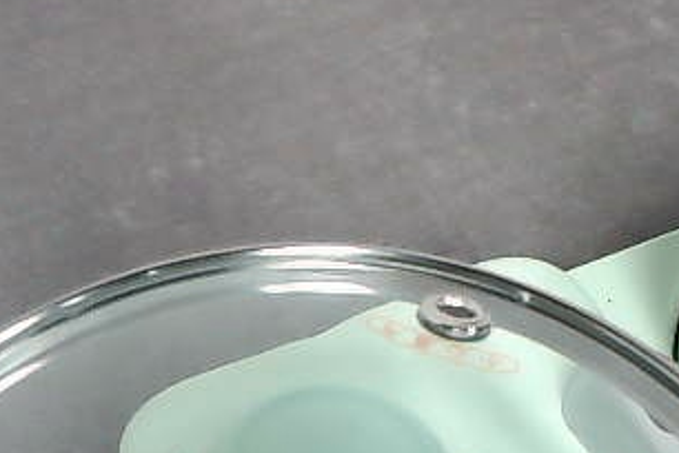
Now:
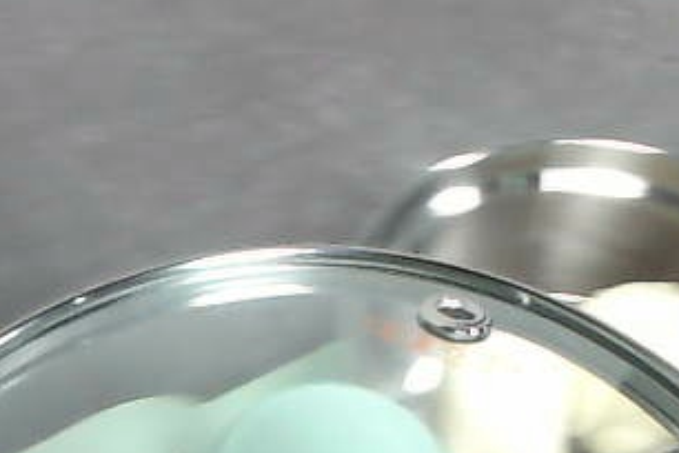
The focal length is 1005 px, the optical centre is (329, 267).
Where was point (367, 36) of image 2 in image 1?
out of view
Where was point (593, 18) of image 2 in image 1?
out of view
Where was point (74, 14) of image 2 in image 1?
out of view
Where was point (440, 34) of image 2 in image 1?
out of view
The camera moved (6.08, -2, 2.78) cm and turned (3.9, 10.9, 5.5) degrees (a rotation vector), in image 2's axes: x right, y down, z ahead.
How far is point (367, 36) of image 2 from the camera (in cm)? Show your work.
In image 1: out of view, so can't triangulate
Estimated depth ≈ 60.6 cm
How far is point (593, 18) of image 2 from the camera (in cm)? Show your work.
In image 1: out of view, so can't triangulate
Estimated depth ≈ 63.7 cm
